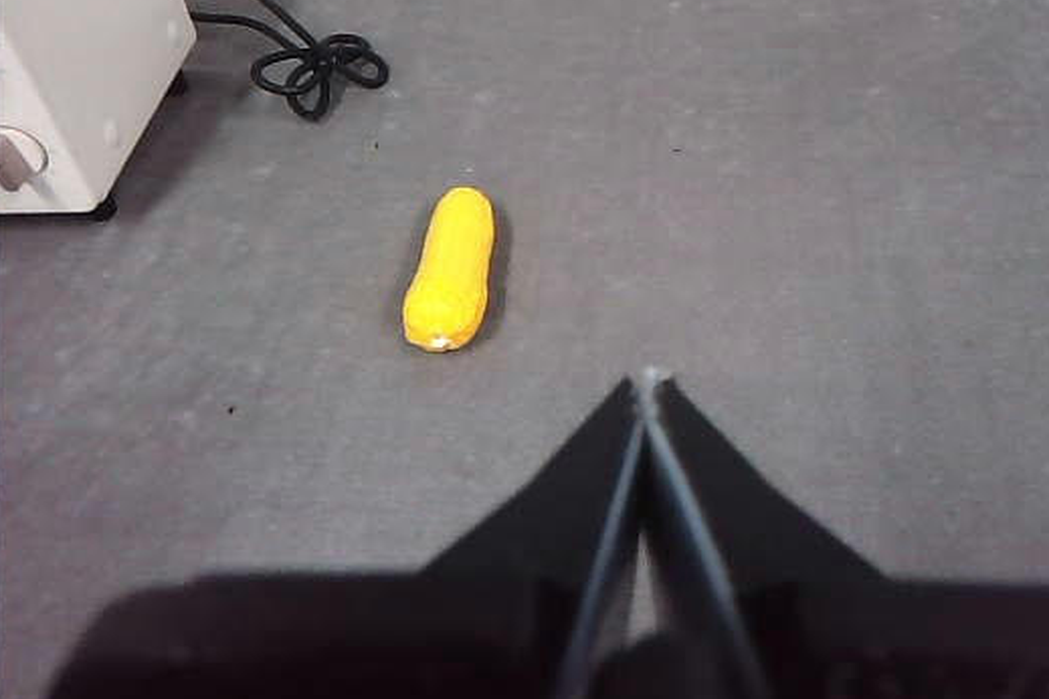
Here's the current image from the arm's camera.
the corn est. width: 45 mm
